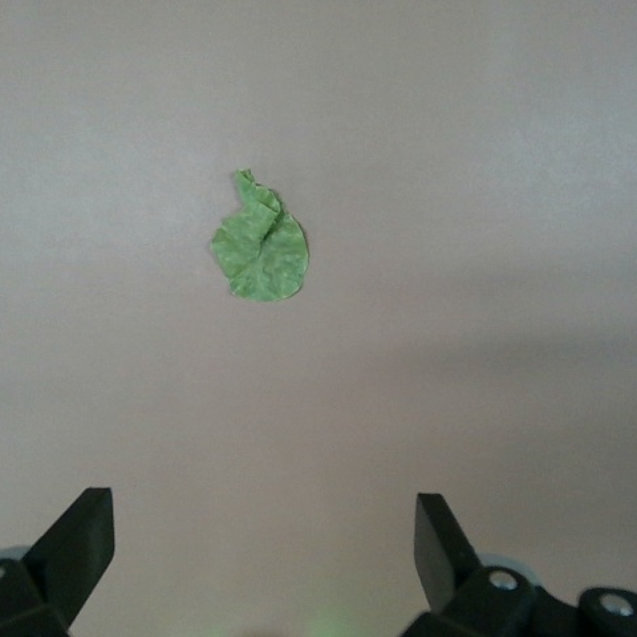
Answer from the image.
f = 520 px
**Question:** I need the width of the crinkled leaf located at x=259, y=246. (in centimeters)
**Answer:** It's about 10.5 centimeters across.

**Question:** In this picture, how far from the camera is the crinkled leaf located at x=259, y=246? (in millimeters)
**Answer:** Estimated at 590 millimeters.

